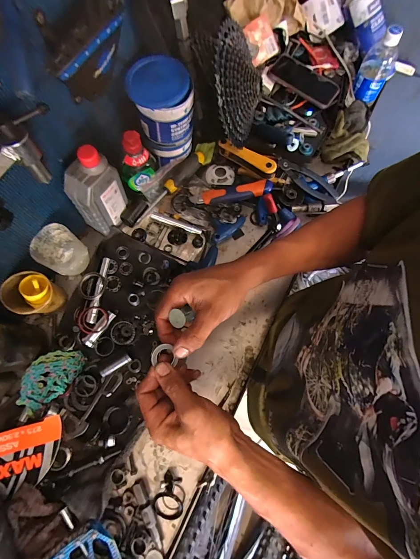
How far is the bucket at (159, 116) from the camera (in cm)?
51.9
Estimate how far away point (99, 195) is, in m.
0.47
